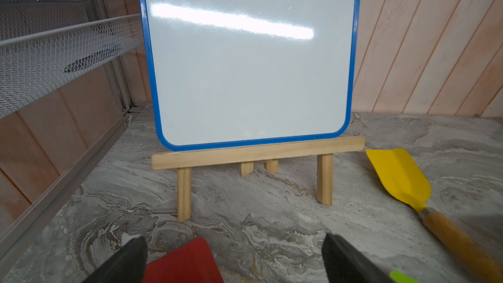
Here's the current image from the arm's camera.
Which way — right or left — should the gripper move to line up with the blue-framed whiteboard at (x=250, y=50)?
Right

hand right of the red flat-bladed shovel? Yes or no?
Yes

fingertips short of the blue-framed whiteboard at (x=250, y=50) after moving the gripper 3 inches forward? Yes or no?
Yes

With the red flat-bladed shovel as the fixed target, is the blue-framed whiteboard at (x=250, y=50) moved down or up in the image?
Down

